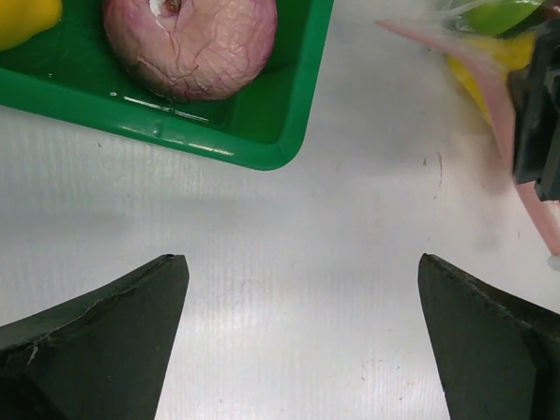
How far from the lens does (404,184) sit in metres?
0.30

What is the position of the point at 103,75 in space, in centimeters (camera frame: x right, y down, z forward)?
(-8.5, -6.5, 20.0)

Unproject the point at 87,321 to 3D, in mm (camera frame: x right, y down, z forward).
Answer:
(-40, 23, 86)

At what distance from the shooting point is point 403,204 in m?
0.30

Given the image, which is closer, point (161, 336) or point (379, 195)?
point (161, 336)

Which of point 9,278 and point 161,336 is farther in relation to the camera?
point 9,278

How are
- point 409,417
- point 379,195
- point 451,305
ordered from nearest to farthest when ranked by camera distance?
point 451,305 < point 379,195 < point 409,417

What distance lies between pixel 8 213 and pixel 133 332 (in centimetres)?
12.8

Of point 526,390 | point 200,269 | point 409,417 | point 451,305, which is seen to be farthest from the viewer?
point 409,417

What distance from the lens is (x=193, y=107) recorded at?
0.706 ft

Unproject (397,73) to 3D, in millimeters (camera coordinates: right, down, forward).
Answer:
(83, -97, 283)

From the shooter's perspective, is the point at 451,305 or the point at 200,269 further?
the point at 200,269

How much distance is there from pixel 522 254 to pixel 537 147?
0.729ft

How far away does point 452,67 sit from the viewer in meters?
0.30

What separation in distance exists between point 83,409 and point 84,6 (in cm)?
18.2

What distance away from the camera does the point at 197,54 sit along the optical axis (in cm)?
16.8

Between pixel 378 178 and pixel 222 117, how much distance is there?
0.12m

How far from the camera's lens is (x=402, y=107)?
28.8 cm

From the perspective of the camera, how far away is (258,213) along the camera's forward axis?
25.1cm

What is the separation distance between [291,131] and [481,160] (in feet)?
0.72

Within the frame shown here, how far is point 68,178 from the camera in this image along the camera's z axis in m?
0.20

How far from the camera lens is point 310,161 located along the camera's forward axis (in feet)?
0.86
